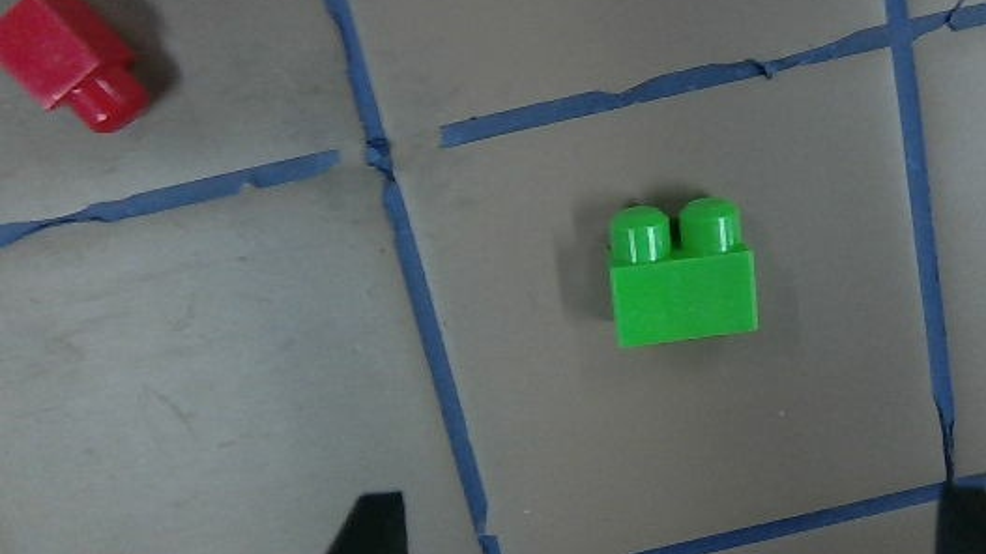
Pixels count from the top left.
| the green block at (687, 285) offset from the gripper tips along pointing direction | 21.7 cm |
| lateral correction for the green block at (687, 285) | right by 2.4 cm |
